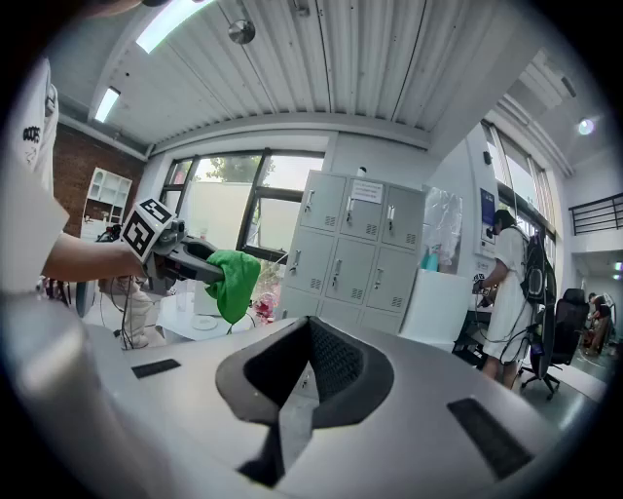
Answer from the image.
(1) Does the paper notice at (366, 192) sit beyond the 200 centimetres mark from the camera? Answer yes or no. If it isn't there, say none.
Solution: No
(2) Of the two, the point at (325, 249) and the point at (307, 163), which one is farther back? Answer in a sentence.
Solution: Comparing how far the point at (325, 249) and the point at (307, 163) are from the camera, the farther is the point at (307, 163).
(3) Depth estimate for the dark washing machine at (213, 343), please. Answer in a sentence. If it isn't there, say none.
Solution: none
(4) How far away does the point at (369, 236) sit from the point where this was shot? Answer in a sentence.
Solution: In camera coordinates, the point at (369, 236) has a depth of 97.7 centimetres.
